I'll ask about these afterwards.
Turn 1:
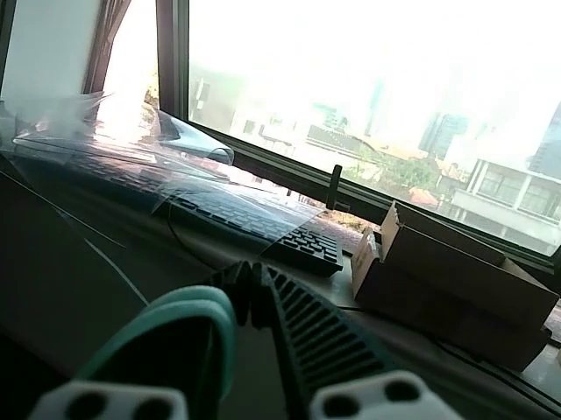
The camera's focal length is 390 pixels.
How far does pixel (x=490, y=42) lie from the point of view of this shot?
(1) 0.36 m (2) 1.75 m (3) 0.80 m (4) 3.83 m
(3)

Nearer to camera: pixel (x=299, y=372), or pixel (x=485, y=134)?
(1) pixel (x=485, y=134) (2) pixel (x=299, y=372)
(2)

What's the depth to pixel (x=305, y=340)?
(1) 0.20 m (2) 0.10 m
(2)

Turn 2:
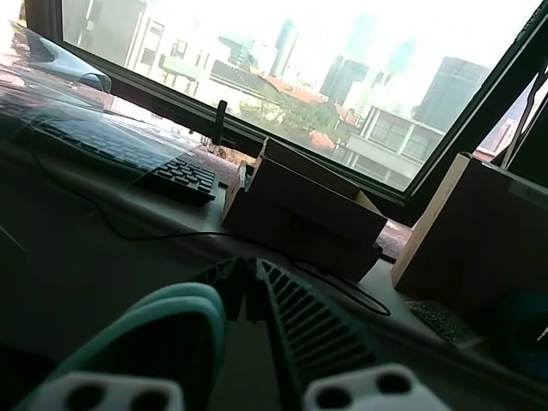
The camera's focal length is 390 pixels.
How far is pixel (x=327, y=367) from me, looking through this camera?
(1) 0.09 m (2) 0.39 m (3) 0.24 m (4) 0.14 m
(1)

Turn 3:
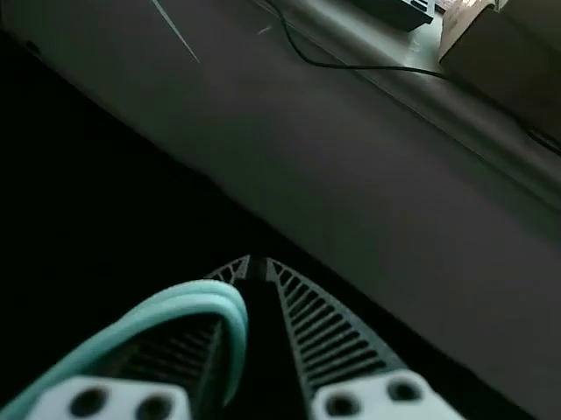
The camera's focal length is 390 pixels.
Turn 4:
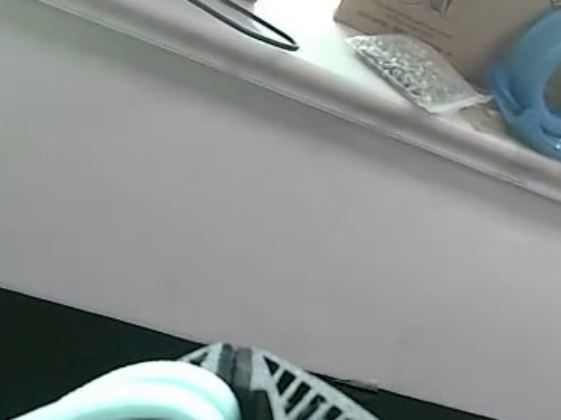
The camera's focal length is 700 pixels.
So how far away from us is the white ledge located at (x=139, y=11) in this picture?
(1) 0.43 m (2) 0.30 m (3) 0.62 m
(1)

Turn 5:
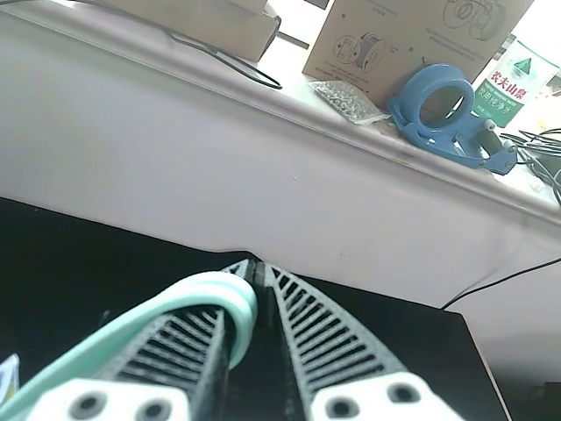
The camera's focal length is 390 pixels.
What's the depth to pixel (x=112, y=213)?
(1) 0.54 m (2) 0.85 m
(1)

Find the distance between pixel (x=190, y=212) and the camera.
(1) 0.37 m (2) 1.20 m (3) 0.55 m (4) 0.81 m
(3)

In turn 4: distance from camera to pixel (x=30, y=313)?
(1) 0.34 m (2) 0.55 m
(2)

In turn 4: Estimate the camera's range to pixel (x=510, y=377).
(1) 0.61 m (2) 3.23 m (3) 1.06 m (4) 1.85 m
(1)

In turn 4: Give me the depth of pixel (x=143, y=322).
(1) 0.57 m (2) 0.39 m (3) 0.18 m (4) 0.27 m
(1)

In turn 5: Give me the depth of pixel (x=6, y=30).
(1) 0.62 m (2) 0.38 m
(2)

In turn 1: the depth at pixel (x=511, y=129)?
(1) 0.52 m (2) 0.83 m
(2)

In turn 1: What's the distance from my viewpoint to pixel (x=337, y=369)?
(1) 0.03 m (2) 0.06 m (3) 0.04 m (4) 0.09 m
(4)

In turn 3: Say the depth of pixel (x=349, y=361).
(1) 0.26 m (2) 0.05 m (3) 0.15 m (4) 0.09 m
(4)

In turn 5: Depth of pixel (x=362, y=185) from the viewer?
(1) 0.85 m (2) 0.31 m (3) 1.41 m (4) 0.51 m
(4)

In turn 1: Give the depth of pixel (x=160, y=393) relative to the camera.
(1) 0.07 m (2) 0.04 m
(1)

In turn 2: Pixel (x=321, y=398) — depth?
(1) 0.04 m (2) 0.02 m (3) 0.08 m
(3)

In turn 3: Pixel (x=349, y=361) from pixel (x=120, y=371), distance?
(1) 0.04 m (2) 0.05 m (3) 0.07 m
(2)

